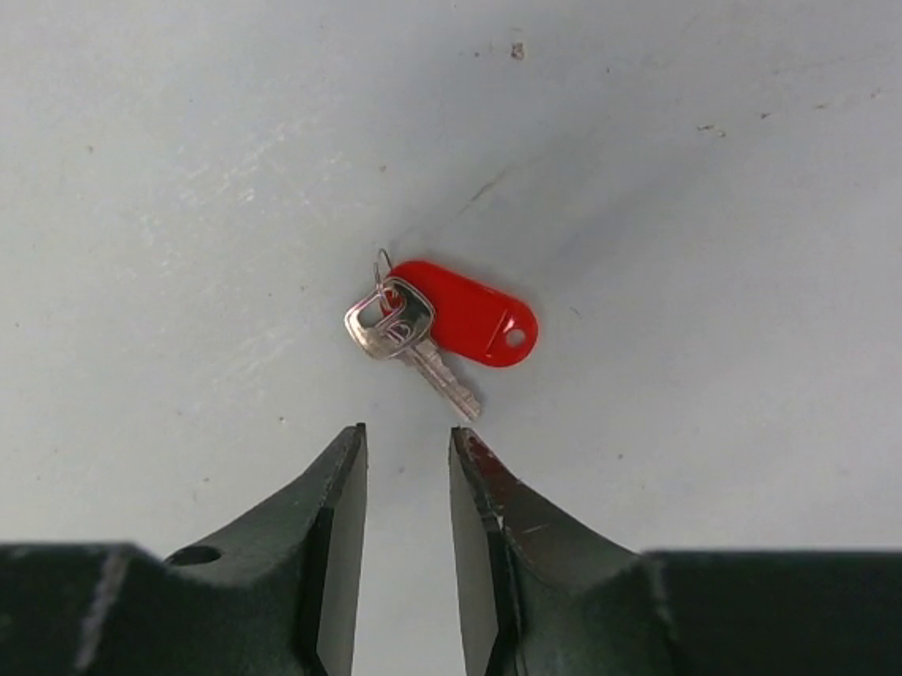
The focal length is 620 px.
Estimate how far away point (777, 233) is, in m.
0.18
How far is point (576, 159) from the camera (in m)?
0.17
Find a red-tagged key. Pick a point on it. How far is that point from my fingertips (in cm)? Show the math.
Where the fingertips would meet: pixel (407, 439), depth ≈ 14.9 cm
Red-tagged key: pixel (485, 325), depth ≈ 18.5 cm
Forward = object depth - fingertip depth = 18.5 - 14.9 = 3.6 cm
Right of the fingertips ≈ 2.3 cm
Down from the fingertips ≈ -3.0 cm
Total distance = √(forward² + right² + down²) = √(3.6² + 2.3² + (-3.0)²) = 5.2 cm
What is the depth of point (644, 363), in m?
0.19
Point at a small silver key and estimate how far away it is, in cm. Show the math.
Pixel: (399, 334)
Edge pixels: (367, 296), (480, 409)
Span in pixels = √((480 - 367)² + (409 - 296)²) = 160 px
Real span ≈ 5.1 cm
Distance = focal length · real span / span in pixels = 620 · 5.1 / 160 = 19.8 cm
